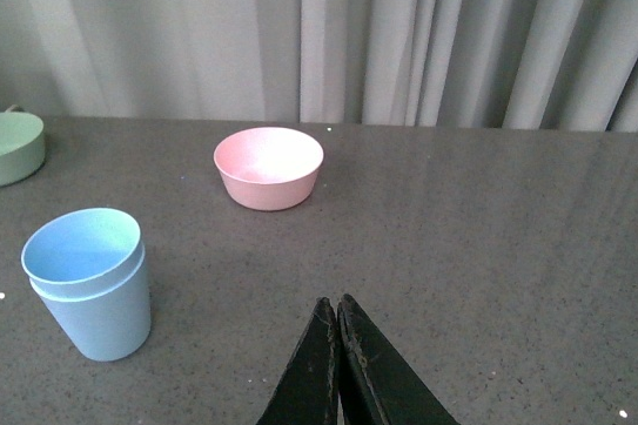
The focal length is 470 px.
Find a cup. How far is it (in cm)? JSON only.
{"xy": [82, 262], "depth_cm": 35.4}
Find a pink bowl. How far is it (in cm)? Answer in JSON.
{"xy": [268, 166], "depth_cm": 56.8}
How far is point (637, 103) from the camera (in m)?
0.629
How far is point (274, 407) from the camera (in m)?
0.067
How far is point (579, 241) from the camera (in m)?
0.473
